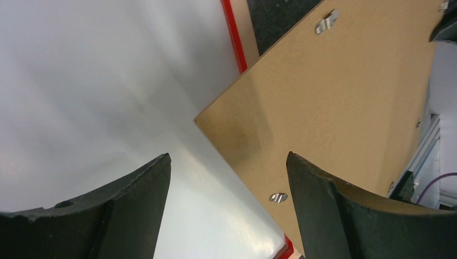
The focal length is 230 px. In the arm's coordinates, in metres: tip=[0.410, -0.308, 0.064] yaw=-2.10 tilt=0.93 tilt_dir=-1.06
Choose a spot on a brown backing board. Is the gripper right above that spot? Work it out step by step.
Brown backing board: at (324, 102)
Where the gripper would land: (229, 159)
Error right in the image ≈ 0.089 m
Error up in the image ≈ 0.036 m
Image right, in the arm's axes = (cos(yaw), sin(yaw)) = (cos(-2.10), sin(-2.10)) = (-0.505, -0.863)
Image up, in the arm's axes = (-sin(yaw), cos(yaw)) = (0.863, -0.505)
Move = error right * image right + error up * image up = 0.089 * (-0.505, -0.863) + 0.036 * (0.863, -0.505) = (-0.014, -0.095) m
Goal = tip + move = (0.410, -0.308) + (-0.014, -0.095) = (0.396, -0.403) m
Length of the move = sqrt((-0.014)^2 + (-0.095)^2) = 0.096 m
Lined up (within 0.02 m)? 0.096 >= 0.02, so no
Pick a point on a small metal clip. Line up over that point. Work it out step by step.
Small metal clip: at (278, 198)
Where the gripper would land: (229, 159)
Error right in the image ≈ 0.059 m
Error up in the image ≈ -0.045 m
Image right, in the arm's axes = (cos(yaw), sin(yaw)) = (cos(-2.10), sin(-2.10)) = (-0.505, -0.863)
Image up, in the arm's axes = (-sin(yaw), cos(yaw)) = (0.863, -0.505)
Move = error right * image right + error up * image up = 0.059 * (-0.505, -0.863) + (-0.045) * (0.863, -0.505) = (-0.069, -0.028) m
Goal = tip + move = (0.410, -0.308) + (-0.069, -0.028) = (0.341, -0.336) m
Length of the move = sqrt((-0.069)^2 + (-0.028)^2) = 0.074 m
Already lined up (within 0.02 m)? 0.074 >= 0.02, so no
